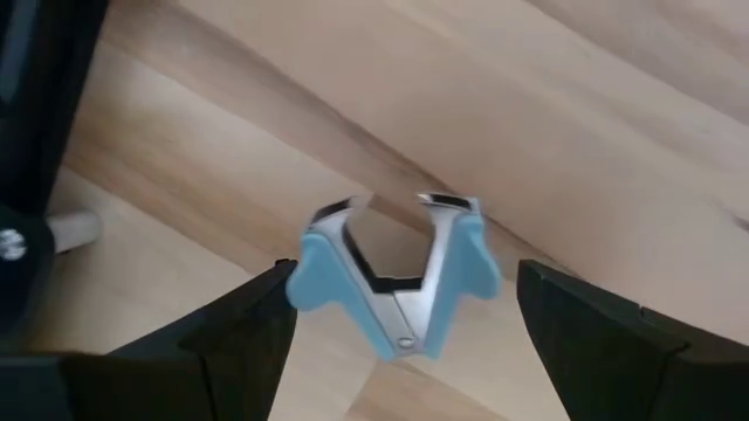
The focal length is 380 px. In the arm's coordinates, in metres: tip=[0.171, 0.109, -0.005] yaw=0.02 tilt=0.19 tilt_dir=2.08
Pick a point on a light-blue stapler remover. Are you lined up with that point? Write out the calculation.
Light-blue stapler remover: at (407, 313)
Spot straight below the gripper: (412, 280)
Gap right in the picture: about -0.001 m
Gap up in the picture: about -0.006 m
Picture right, in the arm's axes = (cos(yaw), sin(yaw)) = (cos(0.02), sin(0.02)) = (1.000, 0.020)
Picture up, in the arm's axes = (-sin(yaw), cos(yaw)) = (-0.020, 1.000)
Move = gap right * picture right + gap up * picture up = -0.001 * (1.000, 0.020) + (-0.006) * (-0.020, 1.000) = (-0.001, -0.006) m
New position = tip + move = (0.171, 0.109) + (-0.001, -0.006) = (0.170, 0.103) m
Distance to move = sqrt((-0.001)^2 + (-0.006)^2) = 0.006 m
Lined up (within 0.02 m)? 0.006 < 0.02, so yes
